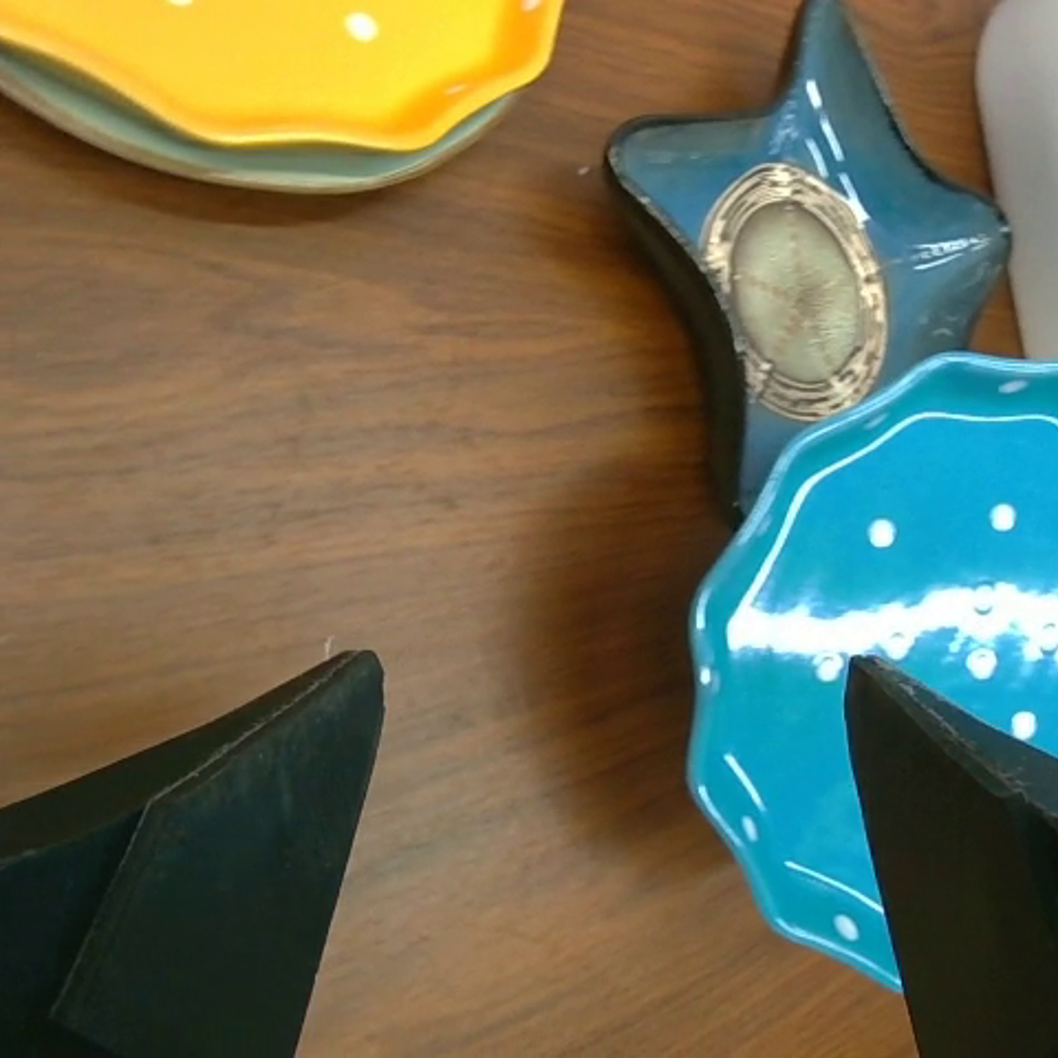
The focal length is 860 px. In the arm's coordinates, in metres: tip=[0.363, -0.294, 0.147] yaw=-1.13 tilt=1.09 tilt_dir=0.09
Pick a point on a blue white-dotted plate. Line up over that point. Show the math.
Blue white-dotted plate: pixel (1001, 527)
Where the gripper would land: (383, 668)
Error right in the image ≈ 0.160 m
Error up in the image ≈ 0.045 m
Image right, in the arm's axes = (cos(yaw), sin(yaw)) = (cos(-1.13), sin(-1.13)) = (0.427, -0.904)
Image up, in the arm's axes = (-sin(yaw), cos(yaw)) = (0.904, 0.427)
Move = error right * image right + error up * image up = 0.160 * (0.427, -0.904) + 0.045 * (0.904, 0.427) = (0.109, -0.125) m
New position = tip + move = (0.363, -0.294) + (0.109, -0.125) = (0.472, -0.419) m
Length of the move = sqrt(0.109^2 + (-0.125)^2) = 0.166 m
Lined up before the move (within 0.02 m)? 0.166 >= 0.02, so no
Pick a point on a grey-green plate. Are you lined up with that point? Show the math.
Grey-green plate: pixel (76, 104)
Where the gripper would land: (383, 668)
Error right in the image ≈ -0.088 m
Error up in the image ≈ 0.131 m
Image right, in the arm's axes = (cos(yaw), sin(yaw)) = (cos(-1.13), sin(-1.13)) = (0.427, -0.904)
Image up, in the arm's axes = (-sin(yaw), cos(yaw)) = (0.904, 0.427)
Move = error right * image right + error up * image up = -0.088 * (0.427, -0.904) + 0.131 * (0.904, 0.427) = (0.081, 0.135) m
New position = tip + move = (0.363, -0.294) + (0.081, 0.135) = (0.444, -0.159) m
Length of the move = sqrt(0.081^2 + 0.135^2) = 0.157 m
Lined up (within 0.02 m)? 0.157 >= 0.02, so no
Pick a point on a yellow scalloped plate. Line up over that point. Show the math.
Yellow scalloped plate: pixel (384, 76)
Where the gripper would land: (383, 668)
Error right in the image ≈ -0.020 m
Error up in the image ≈ 0.164 m
Image right, in the arm's axes = (cos(yaw), sin(yaw)) = (cos(-1.13), sin(-1.13)) = (0.427, -0.904)
Image up, in the arm's axes = (-sin(yaw), cos(yaw)) = (0.904, 0.427)
Move = error right * image right + error up * image up = -0.020 * (0.427, -0.904) + 0.164 * (0.904, 0.427) = (0.140, 0.088) m
New position = tip + move = (0.363, -0.294) + (0.140, 0.088) = (0.503, -0.206) m
Length of the move = sqrt(0.140^2 + 0.088^2) = 0.165 m
Lined up before the move (within 0.02 m)? 0.165 >= 0.02, so no
